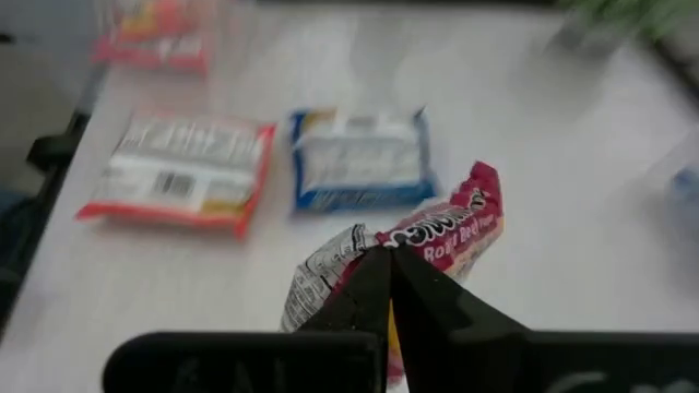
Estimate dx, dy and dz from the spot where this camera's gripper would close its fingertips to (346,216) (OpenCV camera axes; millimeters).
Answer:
(-14, -2, 214)

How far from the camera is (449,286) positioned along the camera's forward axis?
2.95 inches

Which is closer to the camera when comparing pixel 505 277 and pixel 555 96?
pixel 505 277

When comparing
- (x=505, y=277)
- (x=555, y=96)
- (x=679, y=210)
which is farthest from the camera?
(x=555, y=96)

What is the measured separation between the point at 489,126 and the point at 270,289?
11.67 inches

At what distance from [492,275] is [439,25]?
0.368 meters

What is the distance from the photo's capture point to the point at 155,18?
1.162 ft

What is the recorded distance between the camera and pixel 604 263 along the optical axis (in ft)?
1.053

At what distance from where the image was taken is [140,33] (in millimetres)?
356

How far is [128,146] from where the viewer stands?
291 millimetres

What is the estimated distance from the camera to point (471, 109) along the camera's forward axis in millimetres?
412

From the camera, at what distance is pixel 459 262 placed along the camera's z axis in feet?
0.394

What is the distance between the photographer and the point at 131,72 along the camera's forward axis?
1.272 feet

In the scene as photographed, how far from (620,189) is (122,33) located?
21.24 inches

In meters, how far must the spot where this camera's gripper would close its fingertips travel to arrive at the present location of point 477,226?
0.042

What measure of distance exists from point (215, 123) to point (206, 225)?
0.325 feet

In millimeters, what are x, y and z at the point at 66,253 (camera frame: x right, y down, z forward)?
(-228, 44, 281)

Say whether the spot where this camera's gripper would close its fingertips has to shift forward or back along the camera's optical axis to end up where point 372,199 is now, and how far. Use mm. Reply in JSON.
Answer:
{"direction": "forward", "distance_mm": 203}

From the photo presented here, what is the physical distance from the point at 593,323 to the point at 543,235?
83mm

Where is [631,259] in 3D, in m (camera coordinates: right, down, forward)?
(0.262, 0.057, 0.326)

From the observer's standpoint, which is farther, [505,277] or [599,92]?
[599,92]

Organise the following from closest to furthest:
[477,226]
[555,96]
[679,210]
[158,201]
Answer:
[477,226] < [158,201] < [679,210] < [555,96]

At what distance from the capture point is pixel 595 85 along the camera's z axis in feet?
1.499

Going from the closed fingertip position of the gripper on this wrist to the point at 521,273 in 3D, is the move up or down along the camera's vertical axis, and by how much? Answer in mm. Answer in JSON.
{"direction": "down", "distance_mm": 47}

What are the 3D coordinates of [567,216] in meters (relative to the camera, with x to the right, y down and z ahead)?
(0.213, 0.018, 0.345)

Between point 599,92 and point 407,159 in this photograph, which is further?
point 599,92

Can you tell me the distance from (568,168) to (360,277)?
1.250 feet
